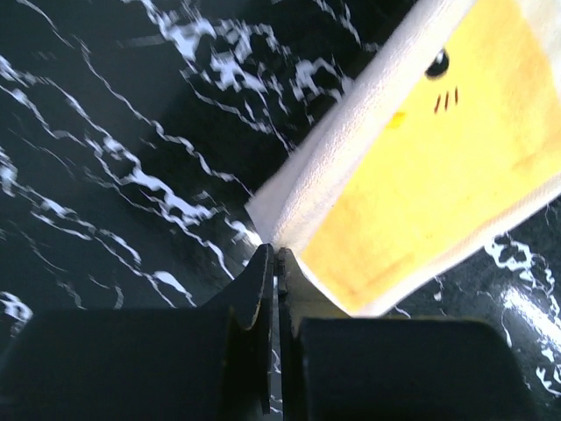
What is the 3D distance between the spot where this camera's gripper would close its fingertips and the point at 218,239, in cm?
11.7

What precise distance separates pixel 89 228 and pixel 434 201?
255mm

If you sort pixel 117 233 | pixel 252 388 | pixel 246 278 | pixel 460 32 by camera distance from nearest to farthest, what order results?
pixel 252 388, pixel 246 278, pixel 460 32, pixel 117 233

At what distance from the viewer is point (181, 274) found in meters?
0.262

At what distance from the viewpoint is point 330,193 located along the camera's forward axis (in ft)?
0.537

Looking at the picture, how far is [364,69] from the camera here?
23.3 cm

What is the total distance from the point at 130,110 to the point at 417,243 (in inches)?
8.96

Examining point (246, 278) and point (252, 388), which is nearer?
point (252, 388)

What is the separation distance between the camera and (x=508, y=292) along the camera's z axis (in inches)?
10.58

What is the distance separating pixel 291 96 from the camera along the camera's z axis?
0.236 m

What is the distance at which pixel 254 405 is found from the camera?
0.073 metres

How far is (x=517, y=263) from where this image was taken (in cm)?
26.4

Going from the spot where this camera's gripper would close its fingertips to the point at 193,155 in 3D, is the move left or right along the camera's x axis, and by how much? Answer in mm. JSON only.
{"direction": "left", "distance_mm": 61}

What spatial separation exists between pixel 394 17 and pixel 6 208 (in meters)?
0.308

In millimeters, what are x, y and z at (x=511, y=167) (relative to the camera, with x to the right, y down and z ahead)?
(162, -33, 239)

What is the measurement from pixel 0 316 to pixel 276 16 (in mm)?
309

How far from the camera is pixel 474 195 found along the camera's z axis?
0.244m

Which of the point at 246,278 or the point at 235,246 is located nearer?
the point at 246,278

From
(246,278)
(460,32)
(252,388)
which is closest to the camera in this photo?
(252,388)

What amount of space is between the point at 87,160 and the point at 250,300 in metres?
0.215

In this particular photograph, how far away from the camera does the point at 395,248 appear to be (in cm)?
25.4

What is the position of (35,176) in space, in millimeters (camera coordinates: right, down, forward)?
(-179, -27, 246)

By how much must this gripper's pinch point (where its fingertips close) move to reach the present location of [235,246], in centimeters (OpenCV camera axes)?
(-3.3, 0.5, 10.9)

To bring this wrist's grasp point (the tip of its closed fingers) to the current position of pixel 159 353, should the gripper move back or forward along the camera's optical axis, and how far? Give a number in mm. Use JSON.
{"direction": "back", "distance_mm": 118}

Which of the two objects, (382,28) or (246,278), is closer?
(246,278)

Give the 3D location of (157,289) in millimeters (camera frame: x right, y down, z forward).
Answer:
(-97, 59, 265)

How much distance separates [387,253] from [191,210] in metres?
0.149
